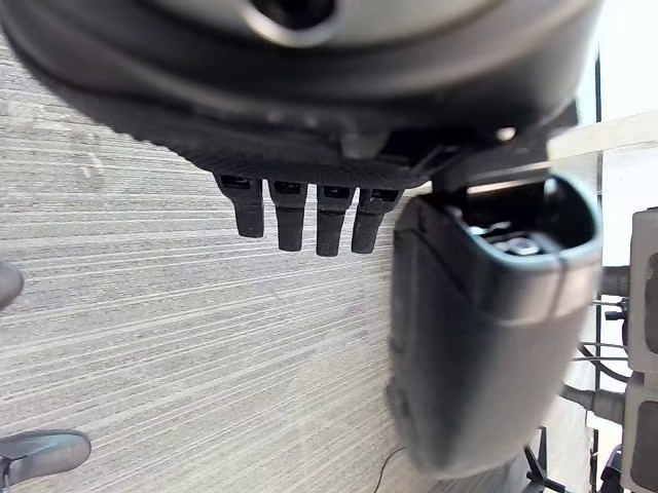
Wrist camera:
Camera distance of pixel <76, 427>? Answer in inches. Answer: 20.7
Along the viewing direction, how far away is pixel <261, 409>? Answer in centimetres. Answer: 75.2
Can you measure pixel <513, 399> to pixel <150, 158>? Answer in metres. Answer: 0.713
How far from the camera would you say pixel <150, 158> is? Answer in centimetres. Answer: 60.6
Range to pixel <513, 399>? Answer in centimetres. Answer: 7.0
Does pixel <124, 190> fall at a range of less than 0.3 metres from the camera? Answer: no
